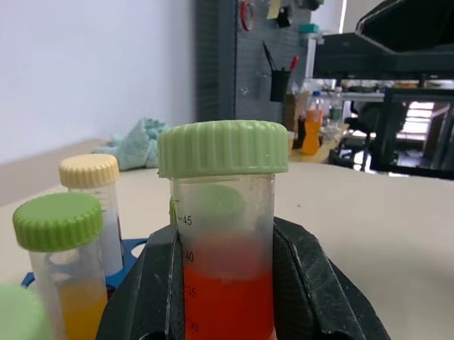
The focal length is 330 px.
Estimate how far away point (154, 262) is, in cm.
7.4
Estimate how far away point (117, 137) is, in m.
0.678
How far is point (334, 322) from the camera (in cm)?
5.8
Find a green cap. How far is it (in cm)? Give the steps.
Location: (60, 222)
Edge pixels: (15, 229), (101, 215)
Size in the image = √((101 - 15)² + (229 - 215)²) = 87 px
Physical size ≈ 3.3 cm
Distance = focal length · physical size / size in the image = 330 · 3.3 / 87 = 12.5 cm
